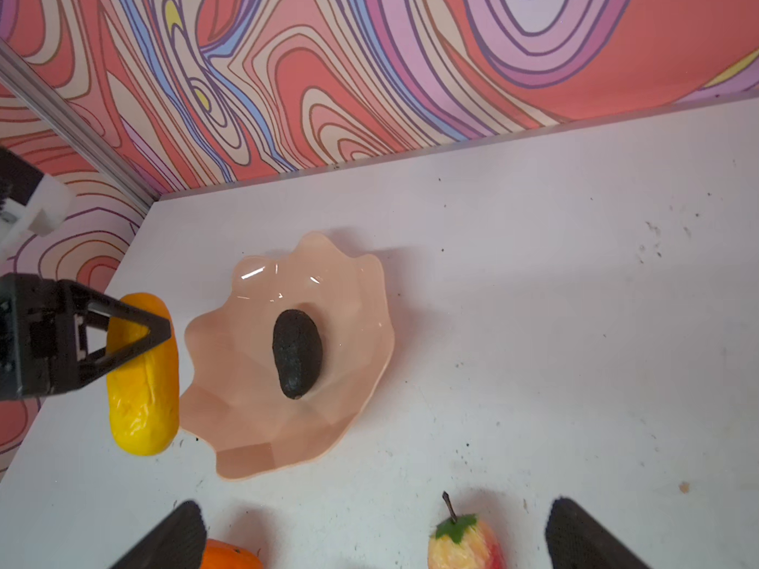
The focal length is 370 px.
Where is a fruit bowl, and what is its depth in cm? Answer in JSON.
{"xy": [266, 431], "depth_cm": 38.4}
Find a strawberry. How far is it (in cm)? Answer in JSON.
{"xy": [465, 558], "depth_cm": 24.9}
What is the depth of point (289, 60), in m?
0.514
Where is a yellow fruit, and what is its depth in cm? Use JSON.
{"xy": [145, 381], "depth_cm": 29.0}
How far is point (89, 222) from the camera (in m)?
0.701
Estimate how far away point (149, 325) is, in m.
0.293
